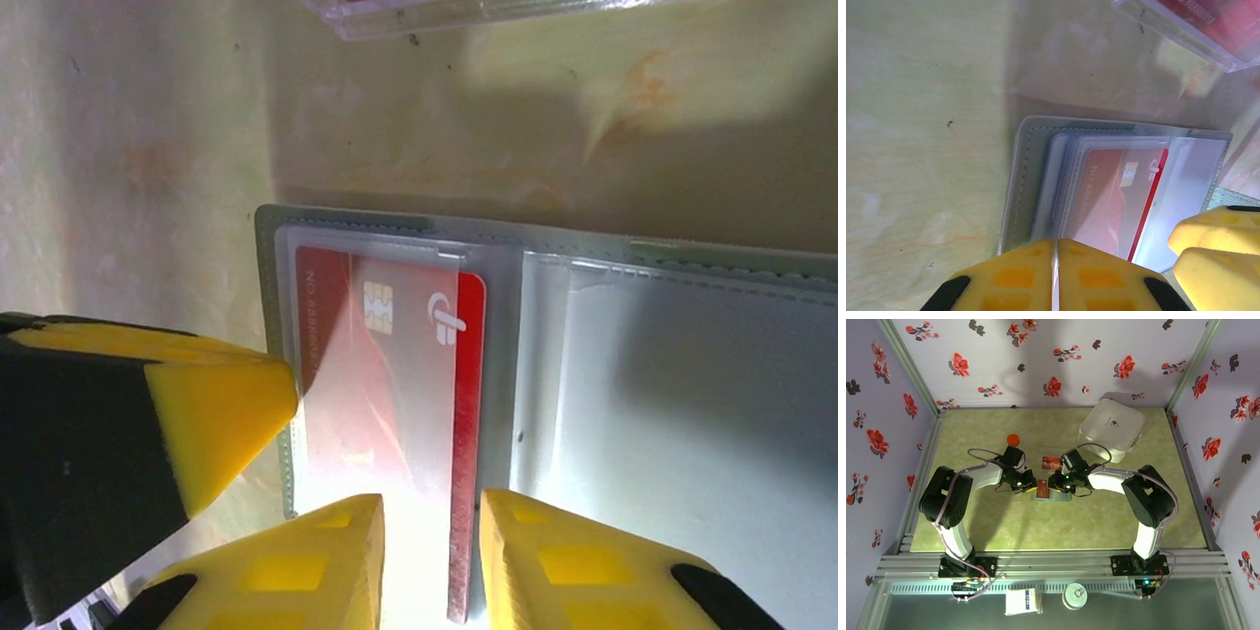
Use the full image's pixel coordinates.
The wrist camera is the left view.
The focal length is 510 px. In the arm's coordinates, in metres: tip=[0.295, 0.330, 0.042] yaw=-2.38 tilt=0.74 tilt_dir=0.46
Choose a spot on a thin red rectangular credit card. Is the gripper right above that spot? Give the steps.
Thin red rectangular credit card: at (393, 380)
Spot straight below the gripper: (485, 477)
Offset right in the image ≈ -0.024 m
Offset up in the image ≈ 0.016 m
Image right, in the arm's axes = (cos(yaw), sin(yaw)) = (cos(-2.38), sin(-2.38)) = (-0.724, -0.690)
Image up, in the arm's axes = (-sin(yaw), cos(yaw)) = (0.690, -0.724)
Move = offset right × image right + offset up × image up = -0.024 × (-0.724, -0.690) + 0.016 × (0.690, -0.724) = (0.028, 0.005) m
Goal = tip + move = (0.295, 0.330) + (0.028, 0.005) = (0.323, 0.335) m
Length of the move = √(0.028² + 0.005²) = 0.028 m
Lined up (within 0.02 m)? 0.028 ≥ 0.02, so no
